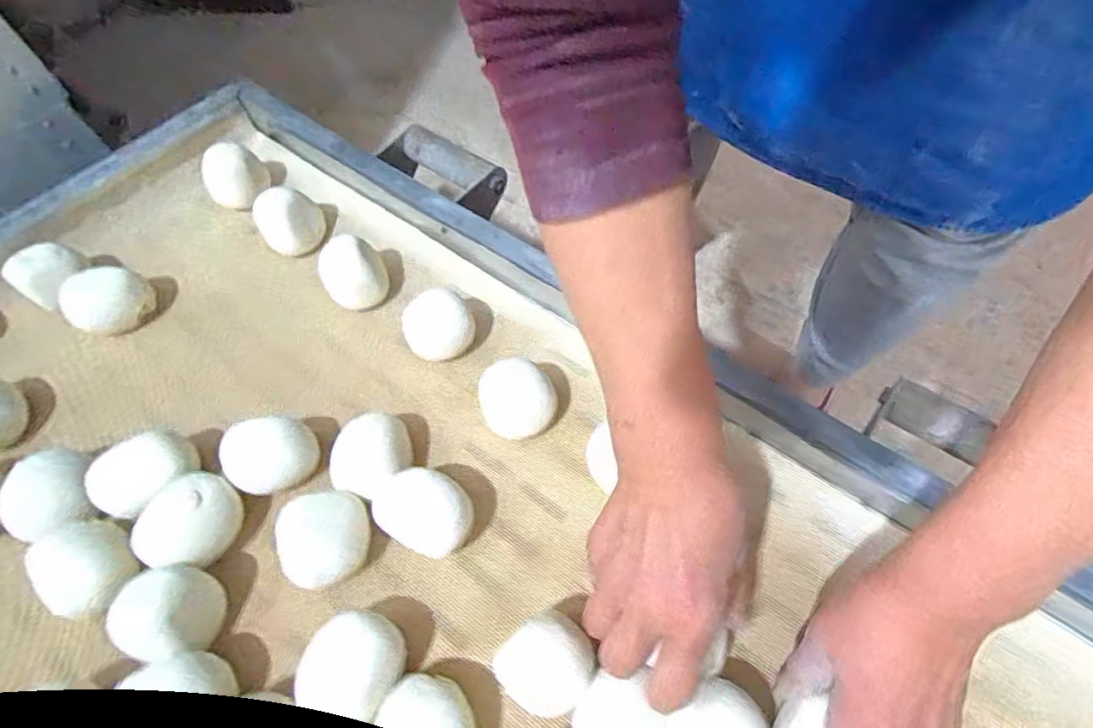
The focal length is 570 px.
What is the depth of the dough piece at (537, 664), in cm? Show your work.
Endpoints: (580, 628), (512, 701)
Real size ≈ 5.6 cm
Size in the image = sqrt((580 - 512)^2 + (701 - 628)^2) = 100 px
Depth = focal length * real size / size in the image = 570 * 5.6 / 100 = 31.9 cm
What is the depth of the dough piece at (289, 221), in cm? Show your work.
Endpoints: (253, 221), (326, 221)
Real size ≈ 6.3 cm
Size in the image = 326 - 253 = 73 px
Depth = focal length * real size / size in the image = 570 * 6.3 / 73 = 49.2 cm
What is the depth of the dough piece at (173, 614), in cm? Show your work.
Endpoints: (106, 613), (227, 613)
Real size ≈ 7.1 cm
Size in the image = 227 - 106 = 121 px
Depth = focal length * real size / size in the image = 570 * 7.1 / 121 = 33.4 cm
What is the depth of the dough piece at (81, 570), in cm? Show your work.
Endpoints: (32, 589), (130, 549)
Real size ≈ 6.4 cm
Size in the image = sqrt((130 - 32)^2 + (589 - 549)^2) = 106 px
Depth = focal length * real size / size in the image = 570 * 6.4 / 106 = 34.4 cm
